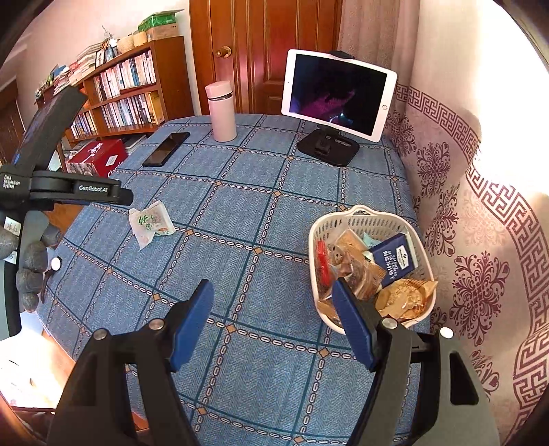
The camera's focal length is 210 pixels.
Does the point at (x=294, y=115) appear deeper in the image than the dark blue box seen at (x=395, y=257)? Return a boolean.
True
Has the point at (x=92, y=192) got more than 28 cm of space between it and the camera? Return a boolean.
False
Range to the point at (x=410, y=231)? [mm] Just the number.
261
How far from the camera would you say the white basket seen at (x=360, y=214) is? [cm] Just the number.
28.9
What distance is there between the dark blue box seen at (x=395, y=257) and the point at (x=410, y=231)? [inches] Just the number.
2.6
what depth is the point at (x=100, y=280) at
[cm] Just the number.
28.2
